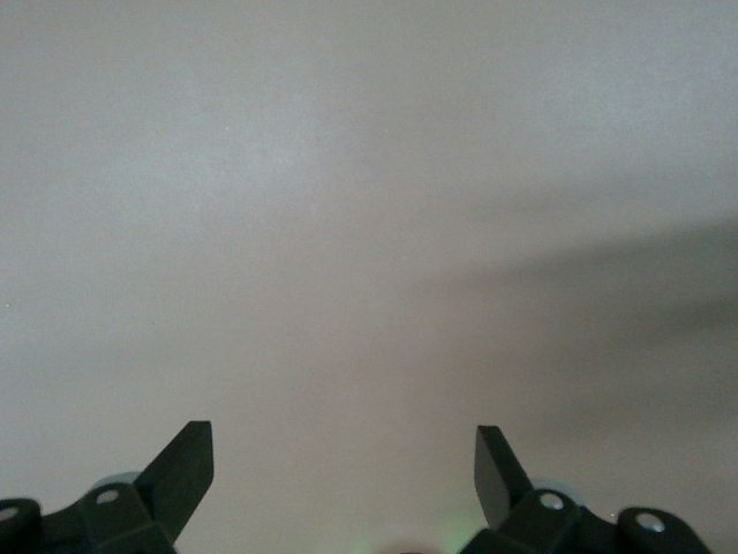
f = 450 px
Is point 112,390 more in the foreground than point 595,180?
(1) No
(2) Yes
1

What's the range from the camera to point 132,40?
(1) 51.4 cm
(2) 24.4 cm
1

Let me know the depth of point 575,256.
(1) 30.6 cm
(2) 54.5 cm
2

point 494,513 further from lens than point 269,433
(1) Yes
(2) No
2

